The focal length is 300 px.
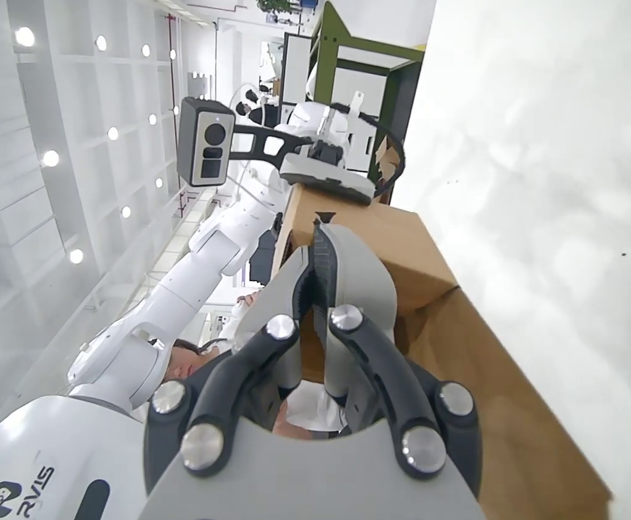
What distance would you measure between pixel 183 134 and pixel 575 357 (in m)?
0.387

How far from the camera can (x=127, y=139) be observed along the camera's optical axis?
189.85 inches

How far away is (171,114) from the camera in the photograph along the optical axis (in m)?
5.837

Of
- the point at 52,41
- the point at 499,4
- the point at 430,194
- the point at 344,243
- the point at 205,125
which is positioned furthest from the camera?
the point at 52,41

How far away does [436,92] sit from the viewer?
1.489ft

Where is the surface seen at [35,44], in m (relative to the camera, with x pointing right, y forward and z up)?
(-3.319, 3.110, 2.507)

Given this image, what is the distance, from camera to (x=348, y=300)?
9.6 centimetres

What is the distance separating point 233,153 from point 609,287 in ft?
1.111

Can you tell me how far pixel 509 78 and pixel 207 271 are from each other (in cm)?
54.0

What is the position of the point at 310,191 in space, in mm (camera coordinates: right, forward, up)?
(-3, 170, 41)

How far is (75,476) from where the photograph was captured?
0.951 ft

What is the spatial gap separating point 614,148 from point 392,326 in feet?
0.874

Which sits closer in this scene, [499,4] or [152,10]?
[499,4]

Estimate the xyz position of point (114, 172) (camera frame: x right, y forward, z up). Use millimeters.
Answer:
(-3221, 4676, 1407)

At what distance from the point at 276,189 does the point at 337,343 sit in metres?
0.342

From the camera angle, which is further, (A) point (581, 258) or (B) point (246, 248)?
(B) point (246, 248)

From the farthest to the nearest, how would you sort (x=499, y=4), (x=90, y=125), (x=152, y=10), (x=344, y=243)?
(x=152, y=10)
(x=90, y=125)
(x=499, y=4)
(x=344, y=243)

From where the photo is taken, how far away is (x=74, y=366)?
0.471m

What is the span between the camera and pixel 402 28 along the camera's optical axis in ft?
4.888

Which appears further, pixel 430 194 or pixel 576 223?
pixel 430 194

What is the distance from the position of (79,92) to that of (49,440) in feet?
16.683

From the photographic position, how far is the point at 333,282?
0.100m

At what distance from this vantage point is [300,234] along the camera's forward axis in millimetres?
136
